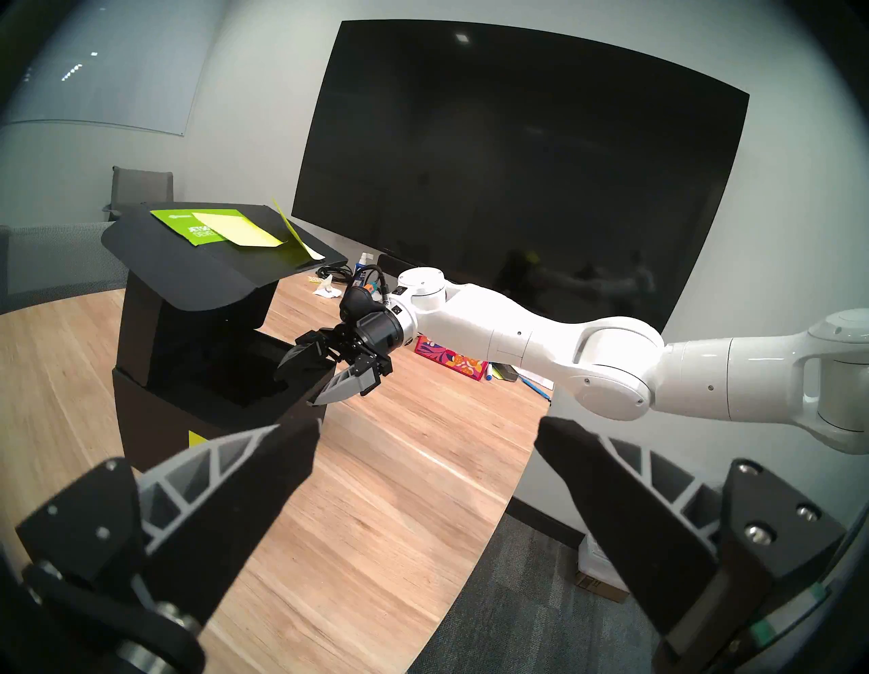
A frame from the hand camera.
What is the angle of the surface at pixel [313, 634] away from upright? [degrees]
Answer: 90 deg
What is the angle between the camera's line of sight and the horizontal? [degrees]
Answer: 20 deg
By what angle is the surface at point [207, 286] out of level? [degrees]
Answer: 36 deg
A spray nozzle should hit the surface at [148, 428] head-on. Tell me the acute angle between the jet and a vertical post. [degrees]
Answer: 90 deg
